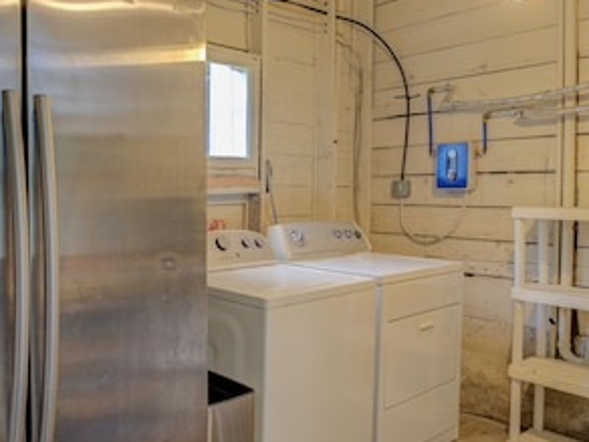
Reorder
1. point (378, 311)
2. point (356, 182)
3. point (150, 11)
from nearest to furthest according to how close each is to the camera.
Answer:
point (150, 11) → point (378, 311) → point (356, 182)

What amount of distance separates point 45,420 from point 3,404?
10 cm

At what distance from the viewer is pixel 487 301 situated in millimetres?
3235

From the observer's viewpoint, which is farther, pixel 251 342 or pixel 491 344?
pixel 491 344

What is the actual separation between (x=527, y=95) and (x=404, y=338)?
140 cm

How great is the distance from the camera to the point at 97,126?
1.18m

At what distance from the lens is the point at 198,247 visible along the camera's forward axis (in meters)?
1.43

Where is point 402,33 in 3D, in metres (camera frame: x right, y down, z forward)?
(0.59, -1.11, 3.43)

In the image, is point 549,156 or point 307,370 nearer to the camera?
point 307,370

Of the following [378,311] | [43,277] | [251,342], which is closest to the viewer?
[43,277]

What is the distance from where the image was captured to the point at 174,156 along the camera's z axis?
1.35 m

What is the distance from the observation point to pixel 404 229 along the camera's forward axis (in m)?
3.47

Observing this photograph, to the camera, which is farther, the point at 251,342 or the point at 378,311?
the point at 378,311

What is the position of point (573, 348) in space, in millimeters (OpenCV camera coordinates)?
(1264, 597, 3051)

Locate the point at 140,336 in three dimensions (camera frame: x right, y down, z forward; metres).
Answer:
(-0.38, 0.28, 1.29)

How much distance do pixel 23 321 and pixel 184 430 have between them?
1.91 ft

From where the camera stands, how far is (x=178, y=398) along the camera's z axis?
55.1 inches

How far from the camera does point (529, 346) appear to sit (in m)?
3.14

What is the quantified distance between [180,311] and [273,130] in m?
1.77

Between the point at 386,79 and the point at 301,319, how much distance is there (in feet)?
6.65

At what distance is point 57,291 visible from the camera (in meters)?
1.08

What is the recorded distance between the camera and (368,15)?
3511mm

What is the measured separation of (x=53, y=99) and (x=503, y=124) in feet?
8.38
